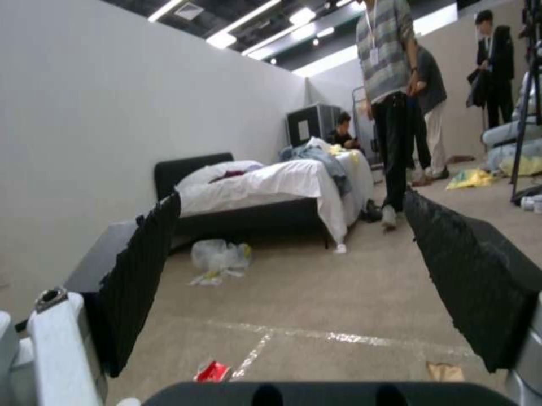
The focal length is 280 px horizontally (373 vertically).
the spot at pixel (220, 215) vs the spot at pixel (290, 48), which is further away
spot at pixel (290, 48)
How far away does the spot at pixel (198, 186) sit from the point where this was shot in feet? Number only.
9.7
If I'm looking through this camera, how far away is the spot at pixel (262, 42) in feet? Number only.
26.1
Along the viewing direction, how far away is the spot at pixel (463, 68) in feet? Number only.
15.1
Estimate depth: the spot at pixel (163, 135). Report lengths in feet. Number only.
10.7
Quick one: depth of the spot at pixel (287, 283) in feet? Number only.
5.7
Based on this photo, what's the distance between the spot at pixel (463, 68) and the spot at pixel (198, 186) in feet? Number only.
15.1
